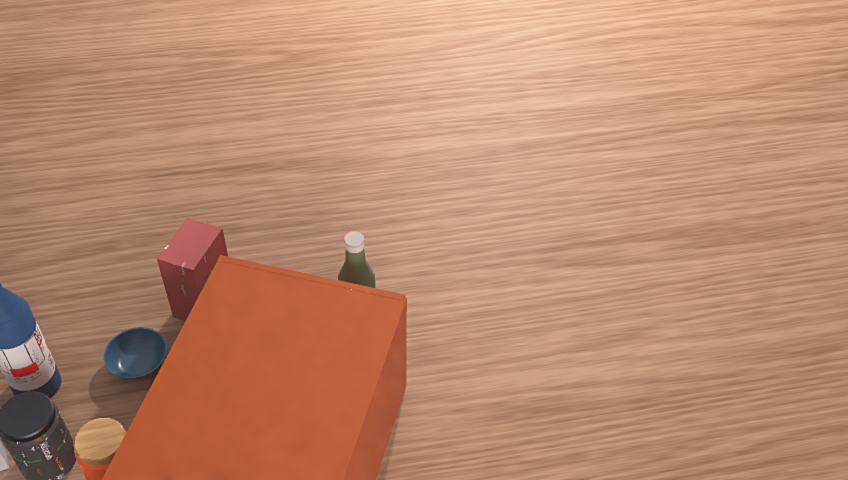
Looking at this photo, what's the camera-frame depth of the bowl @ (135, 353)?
1.66 m

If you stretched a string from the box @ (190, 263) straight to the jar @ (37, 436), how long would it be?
0.35 m

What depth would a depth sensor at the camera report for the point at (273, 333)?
1.41 m

